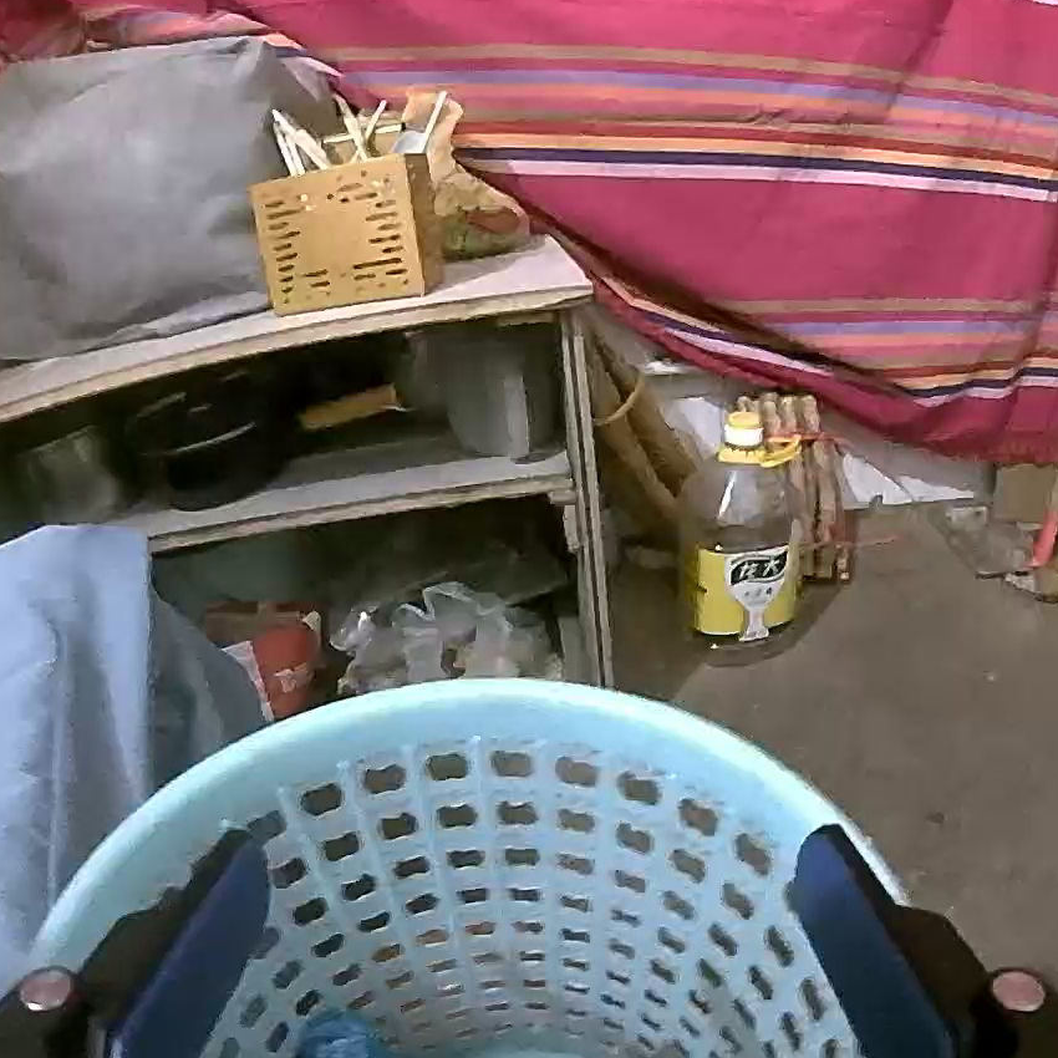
The yellow-labelled bottle seen at [736, 515] is approximately 6.0 inches in width.
Relative to the camera, the basket seen at [542, 869] sits at a depth of 11.7 inches.
